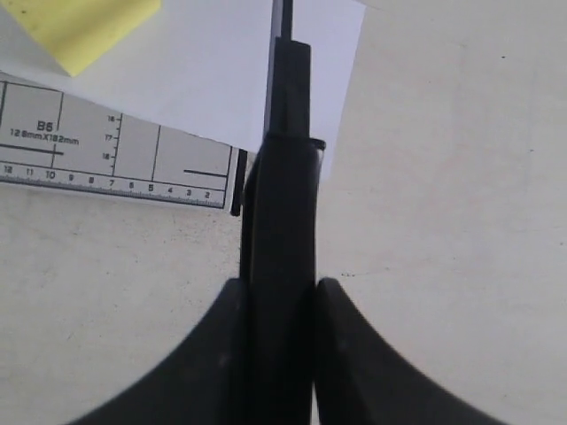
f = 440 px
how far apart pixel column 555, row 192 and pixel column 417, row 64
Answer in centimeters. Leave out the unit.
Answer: 13.7
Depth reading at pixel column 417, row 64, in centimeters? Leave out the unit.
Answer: 30.3
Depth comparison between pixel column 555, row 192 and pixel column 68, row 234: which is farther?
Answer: pixel column 555, row 192
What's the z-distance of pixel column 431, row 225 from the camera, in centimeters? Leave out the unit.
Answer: 30.1
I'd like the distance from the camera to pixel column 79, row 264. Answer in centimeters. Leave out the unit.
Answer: 26.4
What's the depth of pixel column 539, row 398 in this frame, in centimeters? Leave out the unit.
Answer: 30.9
